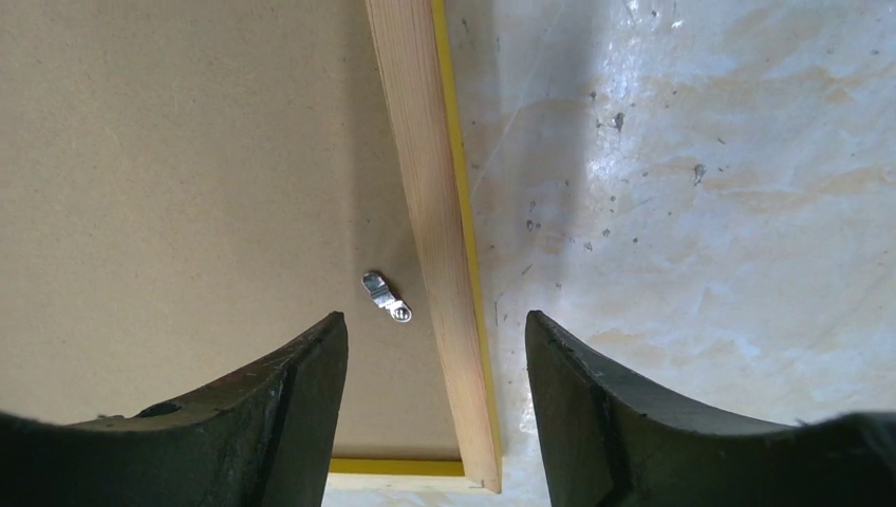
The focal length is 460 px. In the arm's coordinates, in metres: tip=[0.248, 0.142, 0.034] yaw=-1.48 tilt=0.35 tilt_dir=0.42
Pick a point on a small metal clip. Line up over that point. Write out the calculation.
Small metal clip: pixel (384, 298)
Spot straight below the gripper: (437, 312)
Error right in the image ≈ -0.022 m
Error up in the image ≈ -0.006 m, ignoring height (the point only appears above the landing spot because of the viewpoint)
Image right, in the arm's axes = (cos(yaw), sin(yaw)) = (cos(-1.48), sin(-1.48)) = (0.091, -0.996)
Image up, in the arm's axes = (-sin(yaw), cos(yaw)) = (0.996, 0.091)
Move = error right * image right + error up * image up = -0.022 * (0.091, -0.996) + (-0.006) * (0.996, 0.091) = (-0.008, 0.021) m
New position = tip + move = (0.248, 0.142) + (-0.008, 0.021) = (0.240, 0.163) m
Distance to move = sqrt((-0.008)^2 + 0.021^2) = 0.022 m
Lined up to begin with (within 0.02 m)? 0.022 >= 0.02, so no
